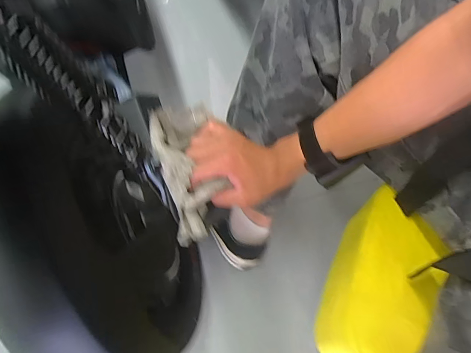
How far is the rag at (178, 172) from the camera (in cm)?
41.7
